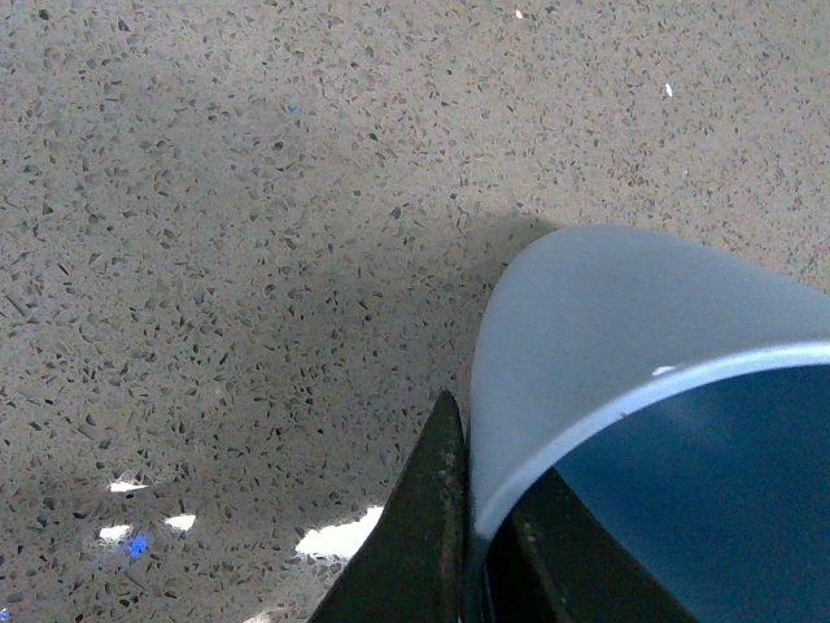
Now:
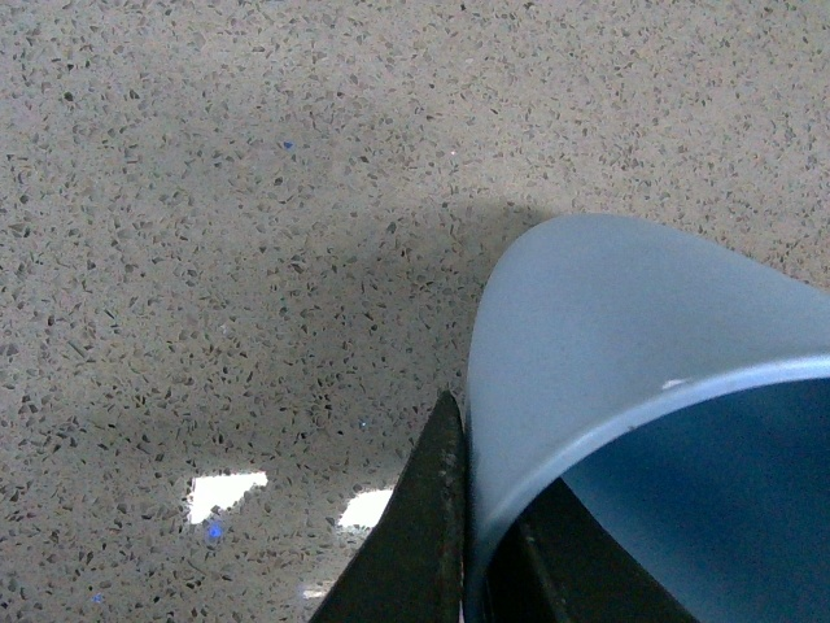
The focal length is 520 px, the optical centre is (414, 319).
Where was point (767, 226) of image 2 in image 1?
[757, 260]
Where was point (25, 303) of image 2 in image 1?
out of view
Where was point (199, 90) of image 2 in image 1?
[198, 34]
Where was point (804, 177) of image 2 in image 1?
[791, 216]
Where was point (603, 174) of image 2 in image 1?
[610, 187]
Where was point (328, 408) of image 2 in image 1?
[309, 402]
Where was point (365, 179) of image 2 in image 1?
[372, 157]
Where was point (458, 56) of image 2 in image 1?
[478, 47]
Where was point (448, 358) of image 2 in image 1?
[443, 360]
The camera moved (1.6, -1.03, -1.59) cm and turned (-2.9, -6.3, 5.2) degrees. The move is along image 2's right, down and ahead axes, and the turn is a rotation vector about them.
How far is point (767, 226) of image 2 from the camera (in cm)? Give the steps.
Same point in image 1: (757, 260)
Lens distortion: small
Without the rotation = (757, 260) rotated by (2.9, 6.3, -5.2) degrees = (841, 190)
Shift in x = 841 − 767 = 74 px
Pixels from centre = 841 − 414 = 427 px
Depth = (focal length × move right − pixels from centre × move ahead) ÷ shift = (520 × 1.6 − 427 × (-1.59)) ÷ 74 = (832 − (-678.93)) ÷ 74 = 1510.93 ÷ 74 = 20.4 cm
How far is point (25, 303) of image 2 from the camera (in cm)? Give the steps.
Same point in image 1: out of view, so can't triangulate
Depth ≈ 14.9 cm
